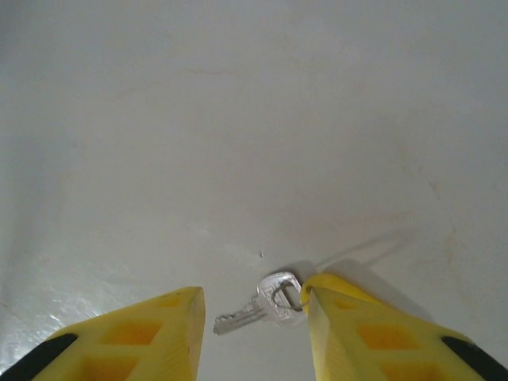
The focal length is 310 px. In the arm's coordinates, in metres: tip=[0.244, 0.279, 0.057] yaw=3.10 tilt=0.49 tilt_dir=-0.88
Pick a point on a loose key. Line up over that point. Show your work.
Loose key: at (262, 306)
Where the gripper would land: (290, 258)
Error right in the image ≈ -0.013 m
Error up in the image ≈ -0.025 m
Image right, in the arm's axes = (cos(yaw), sin(yaw)) = (cos(3.10), sin(3.10)) = (-0.999, 0.042)
Image up, in the arm's axes = (-sin(yaw), cos(yaw)) = (-0.042, -0.999)
Move = error right × image right + error up × image up = -0.013 × (-0.999, 0.042) + (-0.025) × (-0.042, -0.999) = (0.014, 0.024) m
Goal = tip + move = (0.244, 0.279) + (0.014, 0.024) = (0.258, 0.303) m
Length of the move = √(0.014² + 0.024²) = 0.028 m
Lined up to begin with (within 0.02 m)? 0.028 ≥ 0.02, so no
